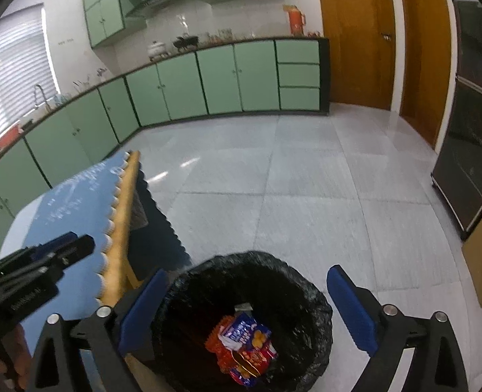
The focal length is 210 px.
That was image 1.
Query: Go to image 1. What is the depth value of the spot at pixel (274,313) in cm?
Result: Estimated at 43.9 cm.
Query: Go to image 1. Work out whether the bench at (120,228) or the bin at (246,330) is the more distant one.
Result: The bin is deeper.
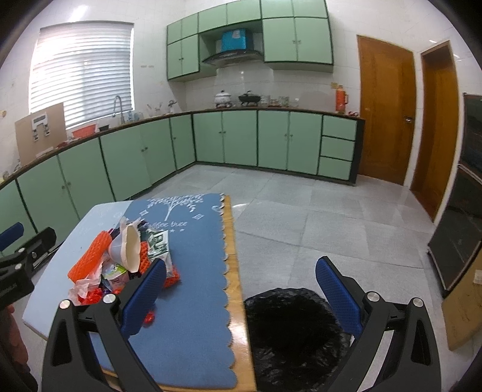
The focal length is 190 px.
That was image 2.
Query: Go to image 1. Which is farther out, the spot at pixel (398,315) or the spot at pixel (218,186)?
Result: The spot at pixel (218,186) is deeper.
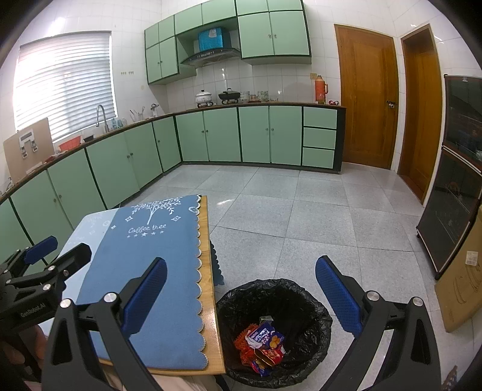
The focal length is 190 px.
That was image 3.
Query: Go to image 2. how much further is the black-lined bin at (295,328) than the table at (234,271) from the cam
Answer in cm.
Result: The black-lined bin at (295,328) sits 15.9 cm further back.
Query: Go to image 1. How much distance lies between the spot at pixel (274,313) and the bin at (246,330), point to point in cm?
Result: 10.0 cm or so.
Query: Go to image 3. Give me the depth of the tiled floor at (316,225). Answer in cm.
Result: Close to 120.6 cm.
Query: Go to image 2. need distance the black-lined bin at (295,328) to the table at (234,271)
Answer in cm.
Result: Roughly 38.1 cm in a straight line.
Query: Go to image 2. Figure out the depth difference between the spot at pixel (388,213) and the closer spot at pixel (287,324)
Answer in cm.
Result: Approximately 80.4 cm.
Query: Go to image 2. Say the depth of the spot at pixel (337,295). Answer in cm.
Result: The depth is 8.0 cm.
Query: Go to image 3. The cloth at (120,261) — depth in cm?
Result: Roughly 38.2 cm.
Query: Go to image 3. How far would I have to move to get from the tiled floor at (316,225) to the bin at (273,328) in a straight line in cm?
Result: 82.2 cm or so.
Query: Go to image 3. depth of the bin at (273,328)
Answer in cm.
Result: Roughly 55.9 cm from the viewpoint.
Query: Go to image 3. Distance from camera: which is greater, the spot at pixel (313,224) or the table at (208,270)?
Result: The more distant is the spot at pixel (313,224).
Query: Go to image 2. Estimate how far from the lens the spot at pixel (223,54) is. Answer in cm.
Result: It's about 169.6 cm away.
